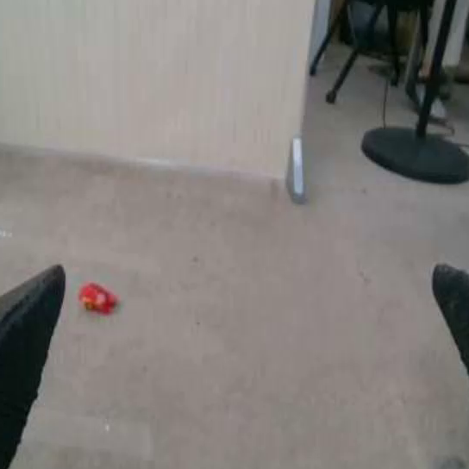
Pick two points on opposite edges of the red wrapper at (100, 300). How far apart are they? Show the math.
Real size ≈ 7.0 cm
Opposite edges: (80, 290), (115, 308)
Size in the image = √((115 − 80)² + (308 − 290)²) = 39 px
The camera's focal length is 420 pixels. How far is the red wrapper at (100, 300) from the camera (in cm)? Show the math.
Depth = focal length × real size / size in the image = 420 × 7.0 / 39 = 75.4 cm
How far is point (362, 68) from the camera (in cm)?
280.5
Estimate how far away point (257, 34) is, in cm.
119.2
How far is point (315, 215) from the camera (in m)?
1.165
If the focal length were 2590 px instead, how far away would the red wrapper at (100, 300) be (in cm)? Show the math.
Depth = focal length × real size / size in the image = 2590 × 7.0 / 39 = 464.9 cm
